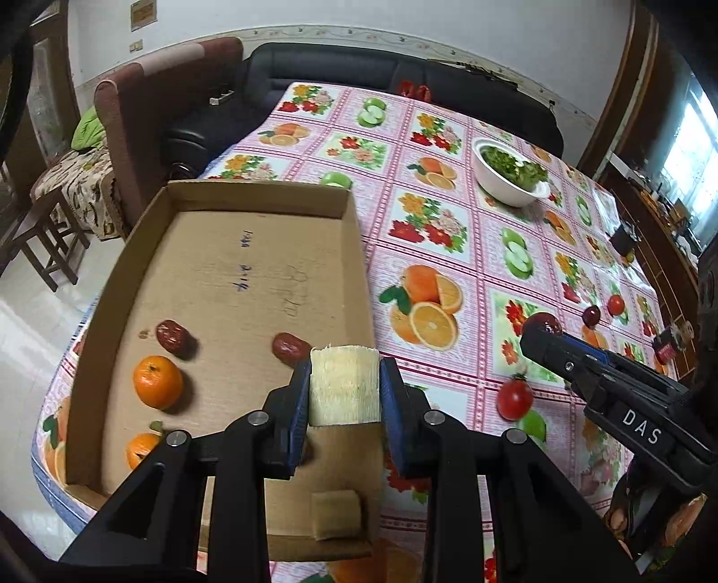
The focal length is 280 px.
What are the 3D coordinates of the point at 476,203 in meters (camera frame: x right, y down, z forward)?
(0.188, -0.130, 0.350)

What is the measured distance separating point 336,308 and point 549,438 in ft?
0.761

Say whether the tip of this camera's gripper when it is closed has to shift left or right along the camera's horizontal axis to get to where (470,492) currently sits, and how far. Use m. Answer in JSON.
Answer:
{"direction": "right", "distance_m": 0.030}

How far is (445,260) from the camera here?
27.9 centimetres

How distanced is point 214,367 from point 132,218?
58.08 inches

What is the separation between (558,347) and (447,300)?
13.8cm

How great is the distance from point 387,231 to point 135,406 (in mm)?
289

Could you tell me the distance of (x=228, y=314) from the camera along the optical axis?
0.204m

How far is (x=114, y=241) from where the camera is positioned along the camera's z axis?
120.1 cm

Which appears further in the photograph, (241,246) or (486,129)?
(486,129)

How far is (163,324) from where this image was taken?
17.1 cm

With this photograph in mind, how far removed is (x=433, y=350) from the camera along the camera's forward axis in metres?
0.218

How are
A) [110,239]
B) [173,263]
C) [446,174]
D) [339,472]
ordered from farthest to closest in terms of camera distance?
1. [110,239]
2. [446,174]
3. [173,263]
4. [339,472]

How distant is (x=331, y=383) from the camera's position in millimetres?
102

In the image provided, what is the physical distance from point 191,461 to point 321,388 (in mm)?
56

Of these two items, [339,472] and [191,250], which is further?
[191,250]

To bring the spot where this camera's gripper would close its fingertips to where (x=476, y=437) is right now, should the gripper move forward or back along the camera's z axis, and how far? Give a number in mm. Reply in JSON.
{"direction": "back", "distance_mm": 58}

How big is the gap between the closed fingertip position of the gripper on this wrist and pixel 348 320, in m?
0.086

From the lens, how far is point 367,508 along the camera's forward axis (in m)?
0.124

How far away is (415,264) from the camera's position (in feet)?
0.886

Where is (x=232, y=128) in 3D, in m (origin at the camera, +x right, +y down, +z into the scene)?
(-0.526, -0.772, 1.046)

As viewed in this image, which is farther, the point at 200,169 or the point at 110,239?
the point at 110,239

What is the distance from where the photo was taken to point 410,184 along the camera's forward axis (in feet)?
1.143

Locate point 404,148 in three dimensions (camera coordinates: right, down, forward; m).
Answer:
(0.097, -0.239, 0.403)

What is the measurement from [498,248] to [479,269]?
0.056m

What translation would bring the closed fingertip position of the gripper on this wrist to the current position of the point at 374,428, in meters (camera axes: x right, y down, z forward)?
(0.017, 0.043, 0.017)

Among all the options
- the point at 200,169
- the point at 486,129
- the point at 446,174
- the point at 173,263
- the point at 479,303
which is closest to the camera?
the point at 173,263
